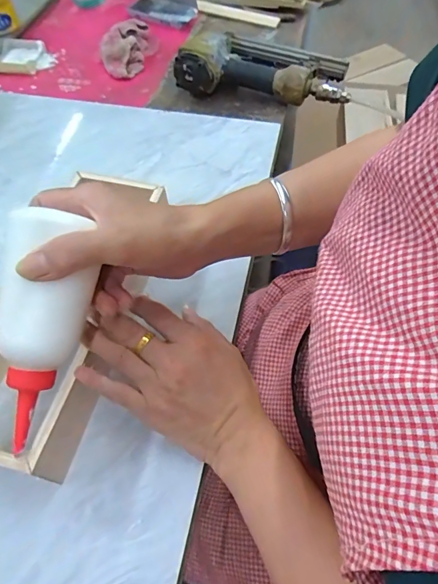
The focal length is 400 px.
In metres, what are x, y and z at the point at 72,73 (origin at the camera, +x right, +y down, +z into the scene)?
(-0.248, -0.372, 0.675)

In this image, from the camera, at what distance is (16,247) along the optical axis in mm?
252

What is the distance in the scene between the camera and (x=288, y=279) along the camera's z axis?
0.498m

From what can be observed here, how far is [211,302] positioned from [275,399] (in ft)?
0.380

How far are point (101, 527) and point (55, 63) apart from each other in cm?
72.5

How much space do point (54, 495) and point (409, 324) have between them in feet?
0.970

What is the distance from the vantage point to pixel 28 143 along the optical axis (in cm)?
55.4

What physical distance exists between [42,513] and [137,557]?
0.080 metres

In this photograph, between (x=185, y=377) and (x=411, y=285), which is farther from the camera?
(x=185, y=377)

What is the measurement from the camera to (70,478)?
0.328 m

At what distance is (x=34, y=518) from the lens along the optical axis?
31.3 cm

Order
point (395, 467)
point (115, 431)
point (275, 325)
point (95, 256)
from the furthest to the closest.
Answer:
point (275, 325) → point (115, 431) → point (95, 256) → point (395, 467)

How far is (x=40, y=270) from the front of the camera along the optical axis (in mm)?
241

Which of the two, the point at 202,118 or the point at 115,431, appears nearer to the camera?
the point at 115,431

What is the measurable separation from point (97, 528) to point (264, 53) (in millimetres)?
668

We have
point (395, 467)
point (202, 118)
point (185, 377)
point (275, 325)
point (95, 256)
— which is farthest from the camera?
point (202, 118)

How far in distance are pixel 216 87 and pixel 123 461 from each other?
1.710ft

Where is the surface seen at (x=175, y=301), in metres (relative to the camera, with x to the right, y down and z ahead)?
(-0.044, 0.009, 0.405)

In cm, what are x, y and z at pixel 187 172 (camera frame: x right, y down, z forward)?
(-4.1, -15.4, 51.0)

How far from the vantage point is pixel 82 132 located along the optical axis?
550mm

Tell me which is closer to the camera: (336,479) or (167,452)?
(336,479)

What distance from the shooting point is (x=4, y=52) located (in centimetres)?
71.1

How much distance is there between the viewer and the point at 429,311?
0.514 feet
